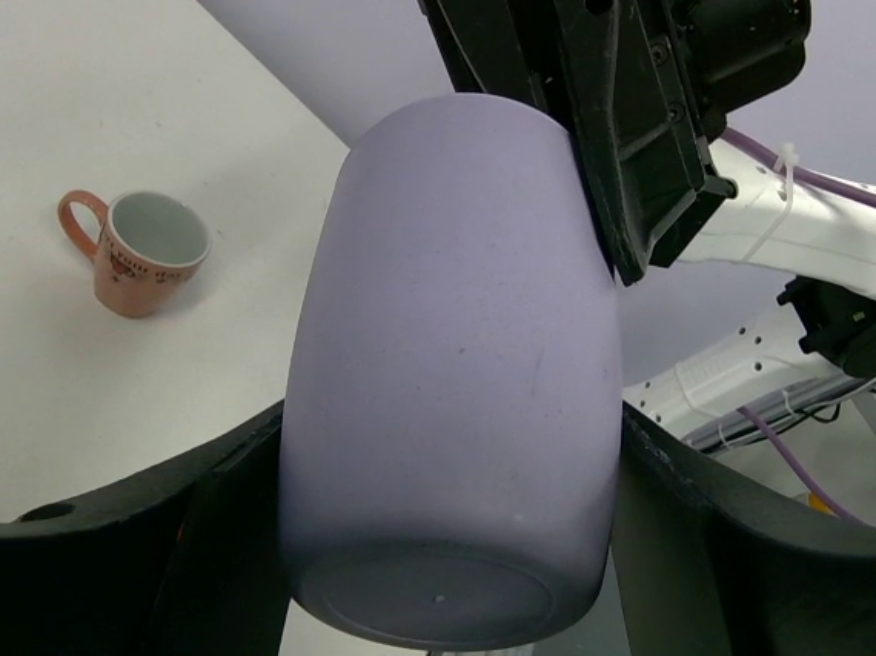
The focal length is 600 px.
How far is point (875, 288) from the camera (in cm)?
38.6
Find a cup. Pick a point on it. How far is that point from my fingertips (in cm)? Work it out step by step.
Where the fingertips would meet: pixel (459, 405), depth ≈ 14.9 cm
Cup: pixel (132, 280), depth ≈ 42.5 cm
Ahead = object depth - fingertip depth = 42.5 - 14.9 = 27.6 cm
Right of the fingertips ≈ -24.4 cm
Down from the fingertips ≈ -5.6 cm
Straight-line distance = √(ahead² + right² + down²) = √(27.6² + (-24.4)² + (-5.6)²) = 37.3 cm
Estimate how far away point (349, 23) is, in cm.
74.0
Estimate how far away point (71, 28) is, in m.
0.578
